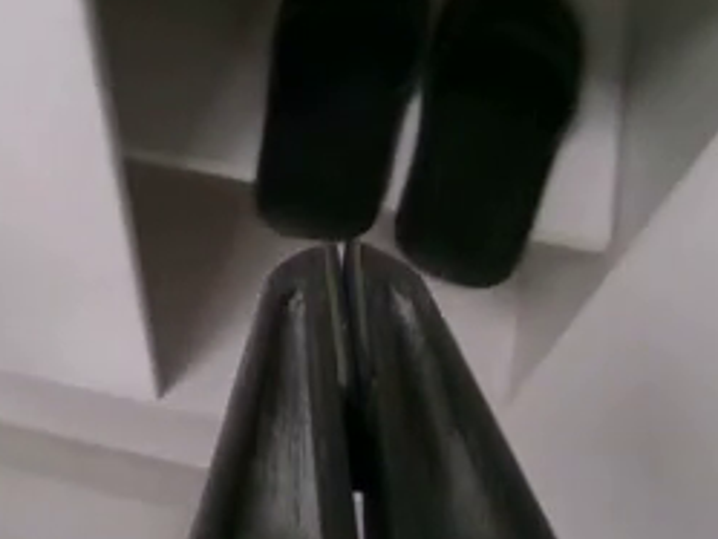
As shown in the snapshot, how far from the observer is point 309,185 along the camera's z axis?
551 mm

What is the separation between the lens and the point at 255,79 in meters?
0.589

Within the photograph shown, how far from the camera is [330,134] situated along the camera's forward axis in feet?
1.864

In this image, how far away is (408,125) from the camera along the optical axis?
0.606 metres

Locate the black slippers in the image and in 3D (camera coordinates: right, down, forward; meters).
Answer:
[410, 85], at (0.030, -0.113, 0.591)

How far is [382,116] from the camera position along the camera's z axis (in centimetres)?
58.5

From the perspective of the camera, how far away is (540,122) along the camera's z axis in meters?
0.557

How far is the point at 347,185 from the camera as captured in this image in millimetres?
557
